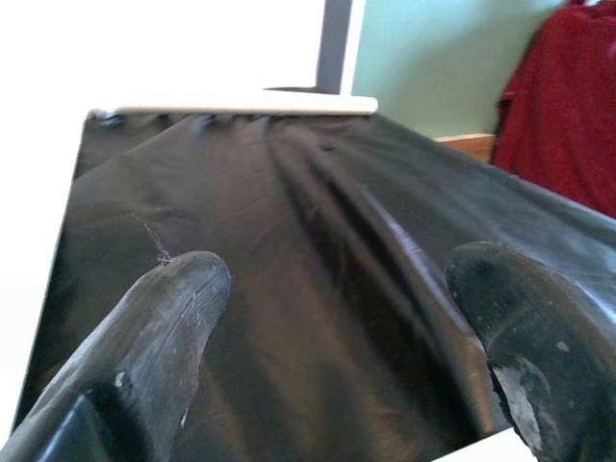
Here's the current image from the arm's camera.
The distance from the camera to the surface at column 373, row 380 comes out to 0.20m.
The range from the camera to the surface at column 333, row 411 is 0.19m.
The Euclidean distance from the surface at column 314, row 359 to the surface at column 254, row 412 measures 0.05m.
Looking through the camera, the surface at column 314, row 359 is about 0.21m away.
The straight-line distance between the surface at column 551, row 297 and the surface at column 373, row 380 is 0.15m.
In this photo, of the surface at column 551, row 297 and the surface at column 254, row 412, the more distant one is the surface at column 254, row 412.
